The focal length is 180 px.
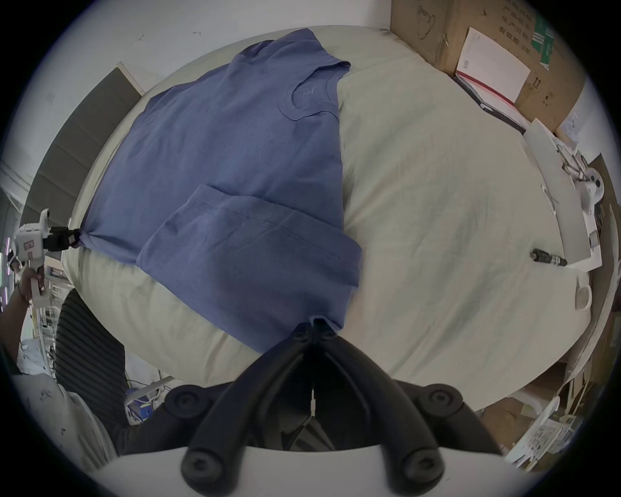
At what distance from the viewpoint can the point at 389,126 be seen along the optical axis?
0.157 meters

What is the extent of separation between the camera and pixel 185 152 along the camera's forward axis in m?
0.187

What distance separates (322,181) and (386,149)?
72mm

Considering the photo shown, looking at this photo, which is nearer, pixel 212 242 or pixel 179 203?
pixel 212 242

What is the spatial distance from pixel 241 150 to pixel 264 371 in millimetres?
200

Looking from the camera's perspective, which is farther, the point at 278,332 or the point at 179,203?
the point at 179,203

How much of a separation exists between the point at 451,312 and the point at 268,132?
245 millimetres

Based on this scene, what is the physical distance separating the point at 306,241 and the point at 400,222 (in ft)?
0.247

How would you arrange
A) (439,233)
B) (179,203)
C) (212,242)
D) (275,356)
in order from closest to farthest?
(275,356), (439,233), (212,242), (179,203)

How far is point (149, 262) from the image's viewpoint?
164mm

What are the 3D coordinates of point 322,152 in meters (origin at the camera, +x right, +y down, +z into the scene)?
(0.011, -0.088, 0.153)

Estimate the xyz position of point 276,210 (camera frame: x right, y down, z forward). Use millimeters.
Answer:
(-28, -32, 150)

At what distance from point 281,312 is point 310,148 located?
14.6cm

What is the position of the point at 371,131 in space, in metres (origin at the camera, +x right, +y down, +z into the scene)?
(0.063, -0.119, 0.156)

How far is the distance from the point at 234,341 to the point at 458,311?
7.73 inches

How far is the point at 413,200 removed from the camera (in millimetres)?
134

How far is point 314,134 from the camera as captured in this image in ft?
0.519

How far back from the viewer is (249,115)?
178 millimetres

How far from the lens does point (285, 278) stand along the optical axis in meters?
0.139

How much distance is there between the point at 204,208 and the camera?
0.166 m

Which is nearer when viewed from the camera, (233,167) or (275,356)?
(275,356)

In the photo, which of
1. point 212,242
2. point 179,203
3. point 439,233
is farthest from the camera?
point 179,203

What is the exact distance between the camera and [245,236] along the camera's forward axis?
0.151 meters
